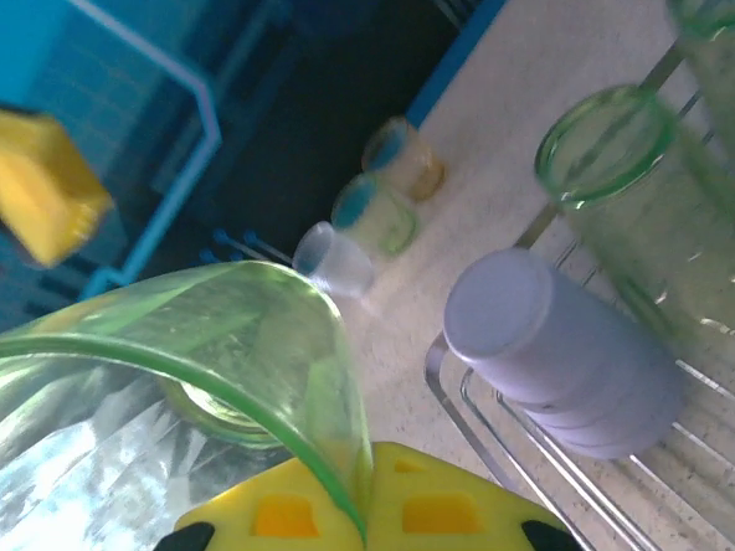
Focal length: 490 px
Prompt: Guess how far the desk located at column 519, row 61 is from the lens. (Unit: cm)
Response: It's 56.9 cm away.

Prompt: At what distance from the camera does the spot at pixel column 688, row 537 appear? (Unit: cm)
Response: Depth: 26.2 cm.

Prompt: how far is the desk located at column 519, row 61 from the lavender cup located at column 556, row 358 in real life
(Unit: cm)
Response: About 46.4 cm apart.

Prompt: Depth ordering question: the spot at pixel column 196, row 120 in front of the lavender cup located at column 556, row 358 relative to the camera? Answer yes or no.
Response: no

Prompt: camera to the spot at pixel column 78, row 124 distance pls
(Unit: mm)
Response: Looks like 575 mm.

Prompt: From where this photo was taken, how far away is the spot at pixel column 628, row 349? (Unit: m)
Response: I'd say 0.243 m.

